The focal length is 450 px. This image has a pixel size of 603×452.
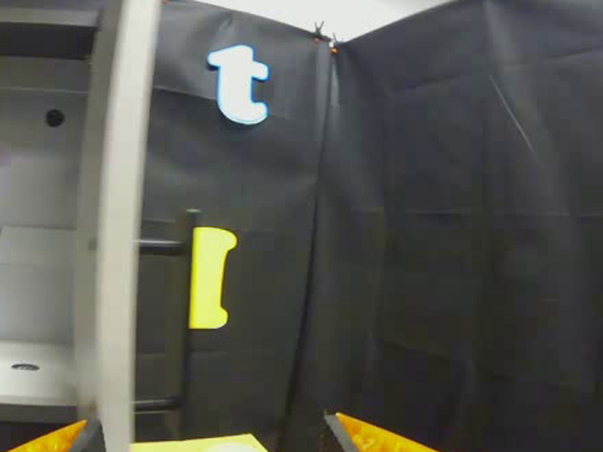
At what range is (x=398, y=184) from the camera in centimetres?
118.5

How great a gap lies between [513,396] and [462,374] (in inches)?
5.90

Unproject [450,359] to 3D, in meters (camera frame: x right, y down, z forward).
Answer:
(0.369, 0.356, 0.978)

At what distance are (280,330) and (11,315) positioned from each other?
2.639ft

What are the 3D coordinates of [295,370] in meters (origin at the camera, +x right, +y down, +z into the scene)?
(-0.005, 0.516, 1.326)

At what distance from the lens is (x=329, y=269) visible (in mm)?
1336

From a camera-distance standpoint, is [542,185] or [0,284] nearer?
[0,284]

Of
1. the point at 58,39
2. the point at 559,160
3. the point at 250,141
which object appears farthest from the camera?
the point at 250,141

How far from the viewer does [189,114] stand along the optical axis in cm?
113.6

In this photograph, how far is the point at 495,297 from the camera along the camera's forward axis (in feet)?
2.998

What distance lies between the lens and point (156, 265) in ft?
3.580

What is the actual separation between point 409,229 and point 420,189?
0.395ft

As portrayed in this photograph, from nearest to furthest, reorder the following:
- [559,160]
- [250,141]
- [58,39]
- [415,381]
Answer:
1. [58,39]
2. [559,160]
3. [415,381]
4. [250,141]

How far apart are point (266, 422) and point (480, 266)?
0.841m

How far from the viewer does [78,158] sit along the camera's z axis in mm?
740

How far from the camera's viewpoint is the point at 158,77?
3.549 ft

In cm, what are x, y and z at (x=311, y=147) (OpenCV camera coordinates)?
(3.7, -27.7, 135.5)

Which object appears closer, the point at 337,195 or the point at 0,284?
the point at 0,284

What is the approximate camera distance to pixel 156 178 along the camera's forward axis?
108.9 centimetres

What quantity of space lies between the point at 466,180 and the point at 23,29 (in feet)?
3.212

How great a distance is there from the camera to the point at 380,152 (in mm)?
1249

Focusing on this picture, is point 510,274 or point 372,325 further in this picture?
point 372,325

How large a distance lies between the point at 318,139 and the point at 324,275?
483 mm
